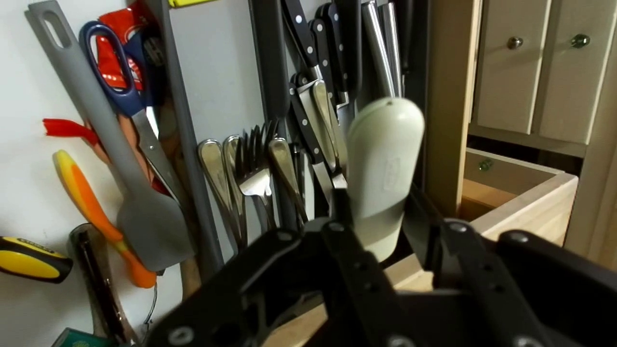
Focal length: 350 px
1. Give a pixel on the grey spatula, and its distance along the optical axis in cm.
[154, 231], 36.1 cm
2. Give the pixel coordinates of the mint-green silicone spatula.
No mint-green silicone spatula in this image
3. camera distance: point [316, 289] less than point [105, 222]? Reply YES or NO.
YES
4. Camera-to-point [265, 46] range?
37.0 cm
